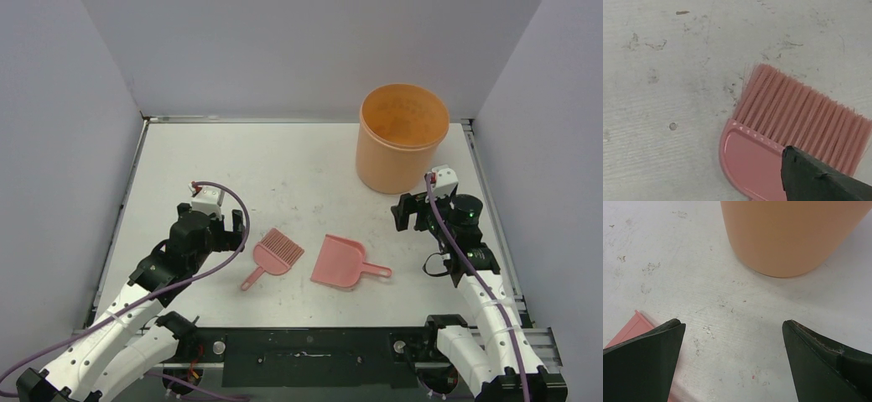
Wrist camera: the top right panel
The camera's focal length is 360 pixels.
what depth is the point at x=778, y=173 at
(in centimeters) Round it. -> 32 cm.
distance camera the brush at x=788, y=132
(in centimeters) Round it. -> 33 cm.
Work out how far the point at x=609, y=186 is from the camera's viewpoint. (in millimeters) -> 289 mm.
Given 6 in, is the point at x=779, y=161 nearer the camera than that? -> No.
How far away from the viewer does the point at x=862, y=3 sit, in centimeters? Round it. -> 38 cm.
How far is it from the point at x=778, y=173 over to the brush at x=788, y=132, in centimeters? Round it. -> 4 cm.
